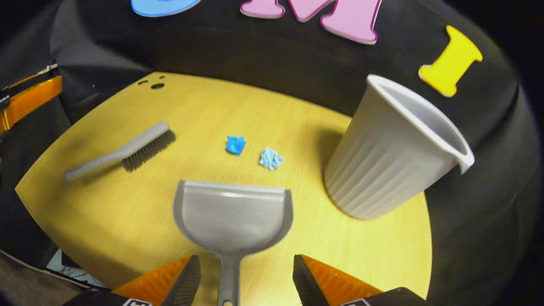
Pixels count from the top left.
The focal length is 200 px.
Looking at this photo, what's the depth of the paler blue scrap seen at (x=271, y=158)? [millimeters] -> 403 millimeters
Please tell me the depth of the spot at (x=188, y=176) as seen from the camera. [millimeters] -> 358 millimeters
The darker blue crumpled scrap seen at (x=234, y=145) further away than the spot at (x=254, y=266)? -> yes
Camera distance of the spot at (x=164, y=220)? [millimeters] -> 278 millimeters
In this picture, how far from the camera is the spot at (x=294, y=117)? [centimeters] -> 59.7 centimeters
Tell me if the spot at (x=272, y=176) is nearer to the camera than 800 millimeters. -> yes
